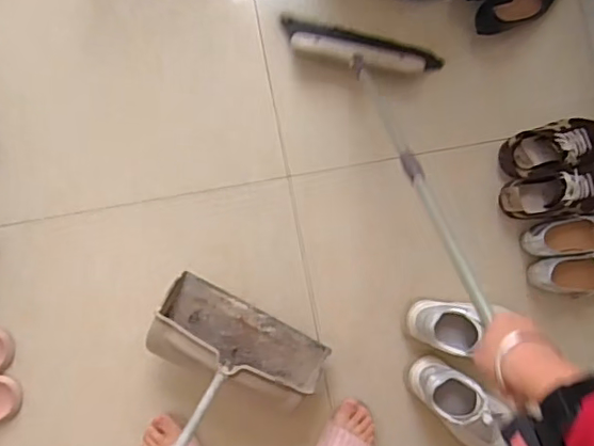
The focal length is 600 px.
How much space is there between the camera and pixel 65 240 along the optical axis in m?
1.19

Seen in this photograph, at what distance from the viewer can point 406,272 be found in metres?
1.20

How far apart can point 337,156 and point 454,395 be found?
1.680 ft

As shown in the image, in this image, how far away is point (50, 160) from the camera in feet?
3.92

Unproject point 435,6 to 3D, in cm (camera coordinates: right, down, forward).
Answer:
(28.7, -44.7, 120.9)

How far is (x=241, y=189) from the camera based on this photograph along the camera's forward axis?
1.19m

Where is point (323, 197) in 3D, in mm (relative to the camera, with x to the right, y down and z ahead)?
(56, -50, 1198)

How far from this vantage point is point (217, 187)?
119.2 cm

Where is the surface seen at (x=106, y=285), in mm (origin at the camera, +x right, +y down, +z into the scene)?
(-343, 114, 1178)

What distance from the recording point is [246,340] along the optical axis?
43.86 inches

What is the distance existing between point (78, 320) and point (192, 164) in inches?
13.77

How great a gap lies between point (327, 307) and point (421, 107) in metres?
0.44

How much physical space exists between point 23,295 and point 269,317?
1.456ft

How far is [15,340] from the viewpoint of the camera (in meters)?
1.18

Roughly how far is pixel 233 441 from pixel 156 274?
37.2cm

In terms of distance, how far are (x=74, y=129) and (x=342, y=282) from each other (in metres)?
0.58

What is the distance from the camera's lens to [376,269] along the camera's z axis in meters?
1.20

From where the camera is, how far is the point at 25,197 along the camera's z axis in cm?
118.8
